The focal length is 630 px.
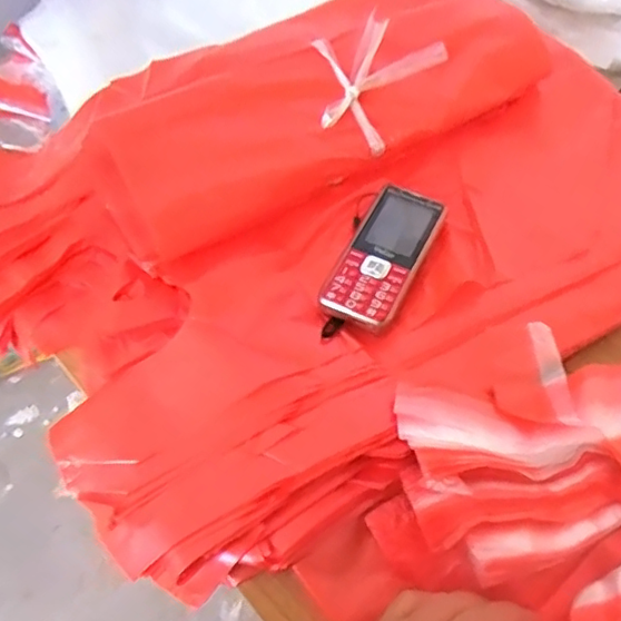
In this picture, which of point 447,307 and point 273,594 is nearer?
point 273,594

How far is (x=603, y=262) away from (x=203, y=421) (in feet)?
1.038

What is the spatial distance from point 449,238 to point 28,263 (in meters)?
0.319

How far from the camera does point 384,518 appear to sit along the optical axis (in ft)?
1.295

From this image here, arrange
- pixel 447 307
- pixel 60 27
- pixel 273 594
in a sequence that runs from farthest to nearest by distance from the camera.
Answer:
pixel 60 27
pixel 447 307
pixel 273 594

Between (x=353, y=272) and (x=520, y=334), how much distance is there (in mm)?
126

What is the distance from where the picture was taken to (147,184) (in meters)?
0.453

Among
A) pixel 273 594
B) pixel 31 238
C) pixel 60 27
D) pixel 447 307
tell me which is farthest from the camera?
pixel 60 27

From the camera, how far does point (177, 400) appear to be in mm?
407

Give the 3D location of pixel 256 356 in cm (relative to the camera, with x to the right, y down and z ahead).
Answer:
(-3.6, 3.1, 42.0)

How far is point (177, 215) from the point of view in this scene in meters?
0.459

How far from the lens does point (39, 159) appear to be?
0.560 metres

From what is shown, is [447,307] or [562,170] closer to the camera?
[447,307]

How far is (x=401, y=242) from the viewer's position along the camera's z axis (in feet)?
1.539

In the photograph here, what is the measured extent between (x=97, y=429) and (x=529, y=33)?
45.2cm

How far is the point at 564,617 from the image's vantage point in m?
0.335

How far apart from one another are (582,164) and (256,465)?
0.355 meters

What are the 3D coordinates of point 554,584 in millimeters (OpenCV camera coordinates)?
(141, 158, 344)

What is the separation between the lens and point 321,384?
0.411m

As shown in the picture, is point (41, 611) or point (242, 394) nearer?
point (242, 394)

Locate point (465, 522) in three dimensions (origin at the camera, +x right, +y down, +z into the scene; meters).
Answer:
(0.088, 0.121, 0.346)

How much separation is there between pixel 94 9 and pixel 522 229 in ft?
1.423

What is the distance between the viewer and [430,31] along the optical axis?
0.515 m
